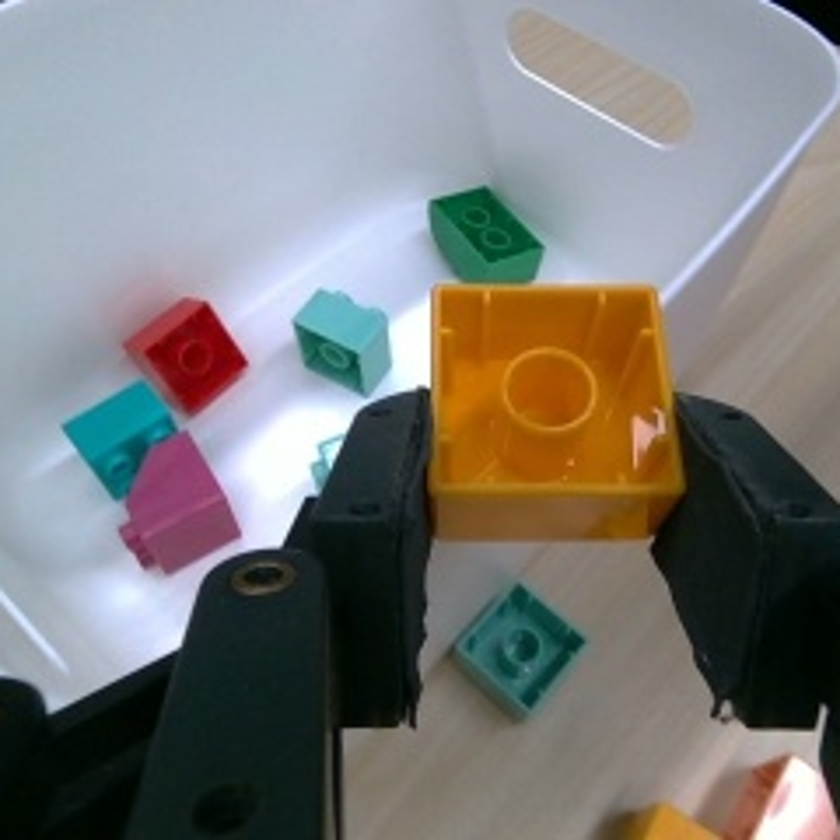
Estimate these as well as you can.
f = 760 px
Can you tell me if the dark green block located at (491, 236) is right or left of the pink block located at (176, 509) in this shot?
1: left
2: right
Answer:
2
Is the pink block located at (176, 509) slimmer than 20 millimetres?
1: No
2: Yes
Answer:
1
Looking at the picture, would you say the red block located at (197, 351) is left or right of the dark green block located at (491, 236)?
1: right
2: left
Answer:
2
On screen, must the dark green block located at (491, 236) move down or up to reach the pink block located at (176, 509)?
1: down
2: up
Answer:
1
